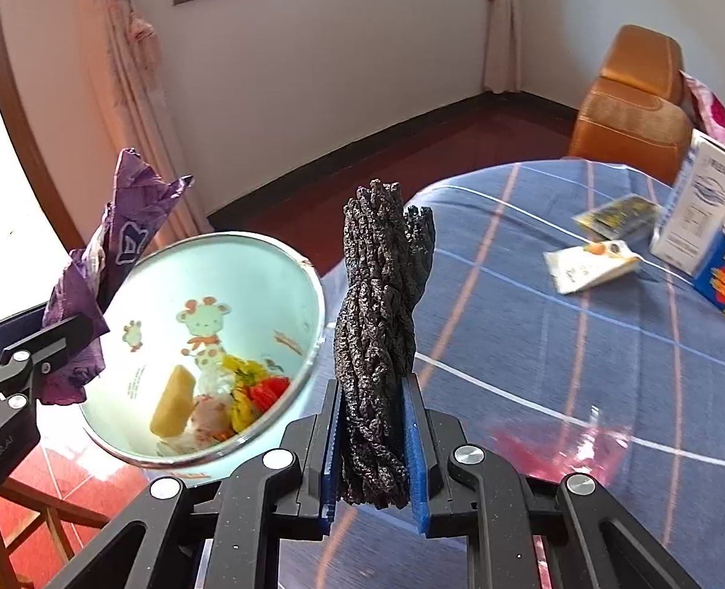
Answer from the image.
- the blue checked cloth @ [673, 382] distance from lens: 0.191 m.
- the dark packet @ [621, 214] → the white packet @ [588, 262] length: 0.102 m.
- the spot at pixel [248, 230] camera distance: 1.336 m.
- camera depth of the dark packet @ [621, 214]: 0.296 m.
